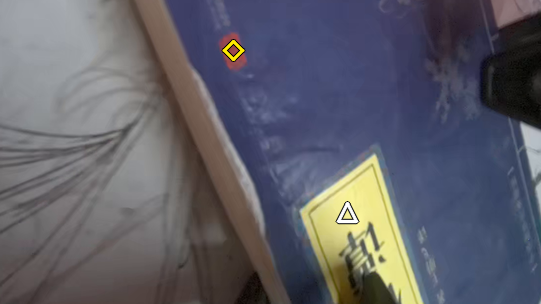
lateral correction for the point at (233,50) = Left.
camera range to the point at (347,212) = 9 cm.
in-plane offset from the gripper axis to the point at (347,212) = 1 cm right, then 2 cm up.
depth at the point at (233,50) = 8 cm.
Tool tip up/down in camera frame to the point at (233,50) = Up.
